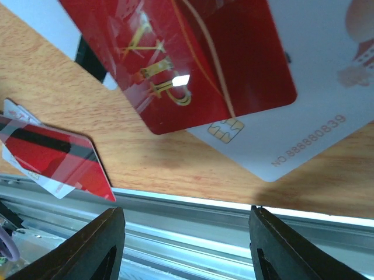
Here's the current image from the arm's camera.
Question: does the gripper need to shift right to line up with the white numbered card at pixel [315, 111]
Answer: yes

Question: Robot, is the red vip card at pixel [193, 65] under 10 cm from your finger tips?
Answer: yes

